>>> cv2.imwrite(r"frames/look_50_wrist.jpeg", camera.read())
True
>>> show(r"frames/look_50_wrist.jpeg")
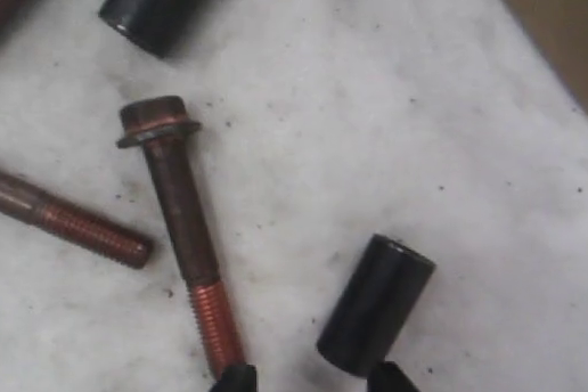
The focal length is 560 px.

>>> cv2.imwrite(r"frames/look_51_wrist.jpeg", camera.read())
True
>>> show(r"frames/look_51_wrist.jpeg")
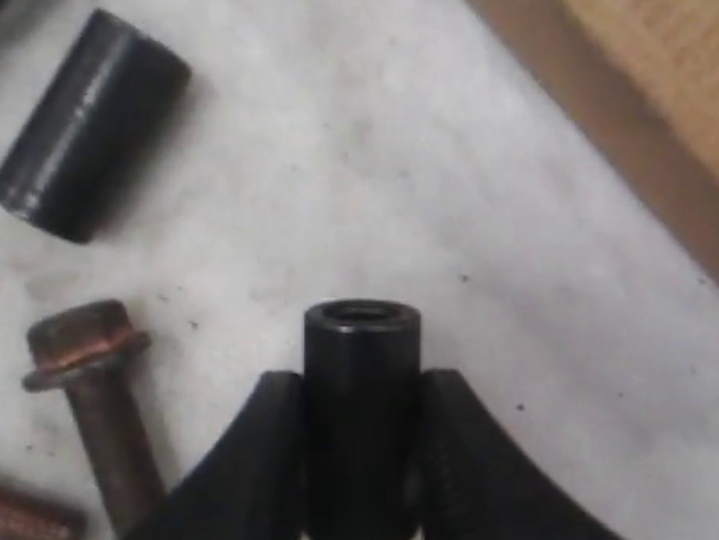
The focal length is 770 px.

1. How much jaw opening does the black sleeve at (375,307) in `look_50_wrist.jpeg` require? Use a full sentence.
Side to side, the width of the black sleeve at (375,307) in `look_50_wrist.jpeg` is about 0.017 metres.
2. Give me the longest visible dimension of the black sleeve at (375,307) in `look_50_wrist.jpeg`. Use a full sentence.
The estimated length of the black sleeve at (375,307) in `look_50_wrist.jpeg` is 0.034 metres.
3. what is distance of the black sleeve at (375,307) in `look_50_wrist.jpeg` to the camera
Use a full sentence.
The distance between the lens and the black sleeve at (375,307) in `look_50_wrist.jpeg` is 0.137 metres.
